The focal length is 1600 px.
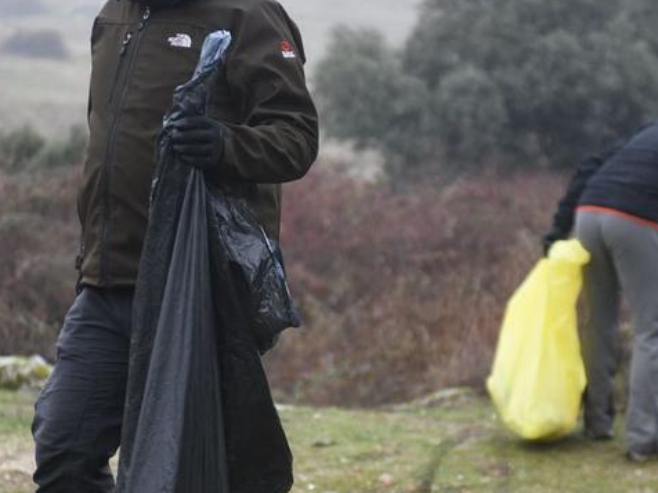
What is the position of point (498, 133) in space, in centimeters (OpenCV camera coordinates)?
(289, -193, 2742)

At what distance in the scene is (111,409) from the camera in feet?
12.9

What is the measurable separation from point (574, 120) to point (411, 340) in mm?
14549

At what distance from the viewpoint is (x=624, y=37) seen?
28602 mm

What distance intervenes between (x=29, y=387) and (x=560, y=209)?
4218 millimetres

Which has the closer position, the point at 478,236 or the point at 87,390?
the point at 87,390

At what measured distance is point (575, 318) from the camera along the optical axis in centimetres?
951

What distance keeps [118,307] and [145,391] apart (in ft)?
1.21

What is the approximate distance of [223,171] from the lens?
12.6 ft

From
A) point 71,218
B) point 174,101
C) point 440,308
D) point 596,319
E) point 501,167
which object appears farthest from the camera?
point 501,167

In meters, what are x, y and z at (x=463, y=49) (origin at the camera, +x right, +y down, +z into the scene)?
(2.39, -3.50, 28.46)

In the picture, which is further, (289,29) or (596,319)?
(596,319)

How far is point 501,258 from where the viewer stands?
1830cm

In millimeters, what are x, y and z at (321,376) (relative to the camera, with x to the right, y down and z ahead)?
(-68, 1158, 14185)

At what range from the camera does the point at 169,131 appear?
379cm

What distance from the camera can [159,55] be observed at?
13.4 feet

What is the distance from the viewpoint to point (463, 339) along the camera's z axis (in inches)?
540

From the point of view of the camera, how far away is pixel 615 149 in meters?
9.35

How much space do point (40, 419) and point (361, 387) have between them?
9.87 meters

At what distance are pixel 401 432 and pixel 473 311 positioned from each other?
4.30m

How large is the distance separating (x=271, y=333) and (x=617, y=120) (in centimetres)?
2495

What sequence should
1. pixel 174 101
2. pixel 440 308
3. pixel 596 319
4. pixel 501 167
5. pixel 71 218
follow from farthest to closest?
pixel 501 167
pixel 71 218
pixel 440 308
pixel 596 319
pixel 174 101

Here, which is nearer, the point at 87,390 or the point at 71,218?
the point at 87,390
